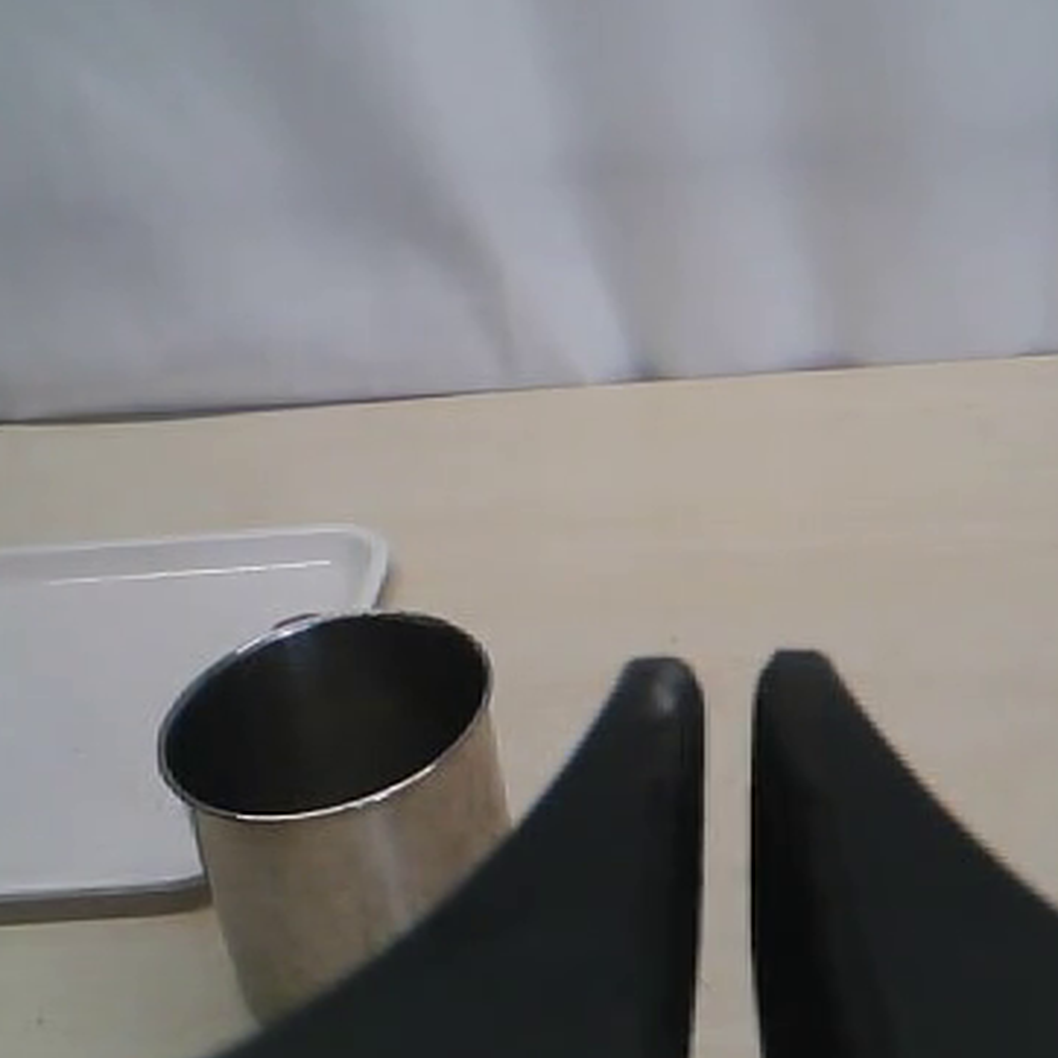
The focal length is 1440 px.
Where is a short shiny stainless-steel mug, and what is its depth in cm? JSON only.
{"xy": [334, 758], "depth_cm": 40.9}
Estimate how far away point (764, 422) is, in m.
0.67
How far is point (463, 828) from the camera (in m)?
0.36
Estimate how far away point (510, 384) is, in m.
0.73
